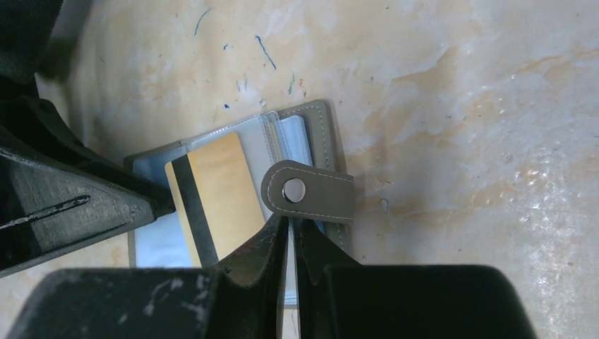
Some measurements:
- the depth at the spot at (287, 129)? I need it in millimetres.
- I'd estimate 161 mm.
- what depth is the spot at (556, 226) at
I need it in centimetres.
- I'd say 11.3 cm.
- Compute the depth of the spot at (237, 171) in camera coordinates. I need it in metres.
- Depth: 0.169 m.
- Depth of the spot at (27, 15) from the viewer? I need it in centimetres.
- Somewhere near 20.5 cm.
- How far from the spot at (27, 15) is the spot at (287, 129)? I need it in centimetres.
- ~20.1 cm
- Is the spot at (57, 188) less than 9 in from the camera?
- yes
